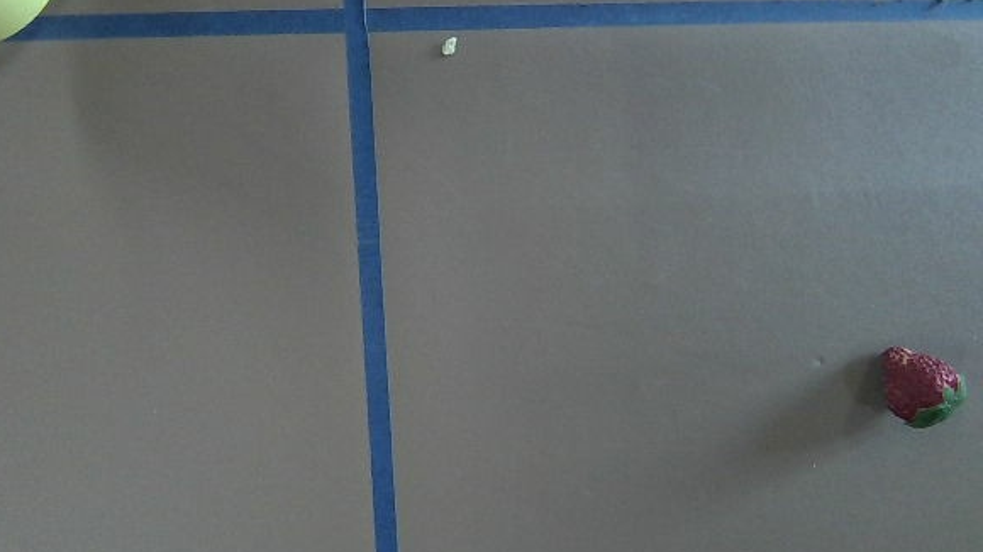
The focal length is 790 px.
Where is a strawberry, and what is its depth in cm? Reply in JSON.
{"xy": [924, 386], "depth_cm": 34.6}
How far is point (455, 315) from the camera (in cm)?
34.9
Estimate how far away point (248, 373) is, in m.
0.343
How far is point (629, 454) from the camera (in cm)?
36.3
